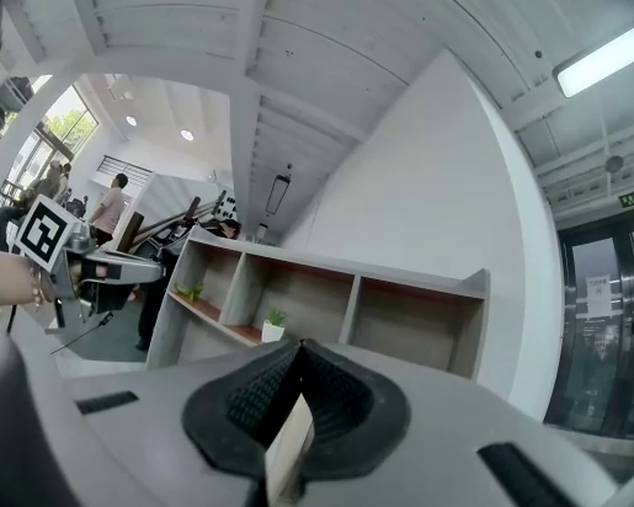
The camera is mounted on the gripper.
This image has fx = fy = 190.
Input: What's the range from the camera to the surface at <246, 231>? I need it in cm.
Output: 506.0
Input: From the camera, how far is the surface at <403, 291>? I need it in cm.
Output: 38.7
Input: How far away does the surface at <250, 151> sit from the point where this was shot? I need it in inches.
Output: 87.6
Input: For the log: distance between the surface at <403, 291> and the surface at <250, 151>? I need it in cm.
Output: 258.3
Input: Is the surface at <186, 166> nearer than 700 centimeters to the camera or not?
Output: Yes
